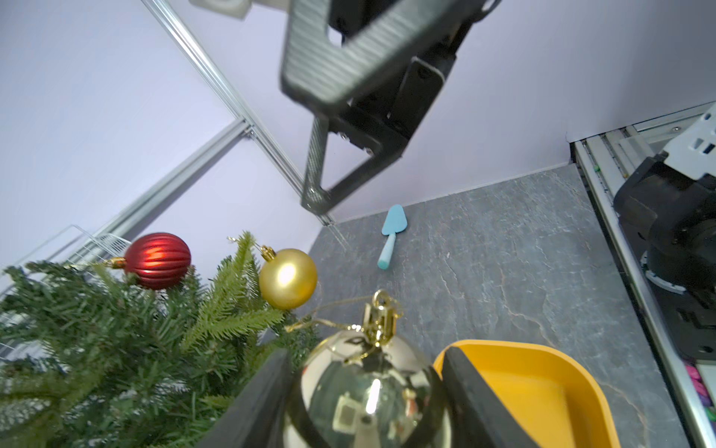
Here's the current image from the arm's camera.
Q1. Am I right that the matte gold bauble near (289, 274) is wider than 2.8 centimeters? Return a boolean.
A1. true

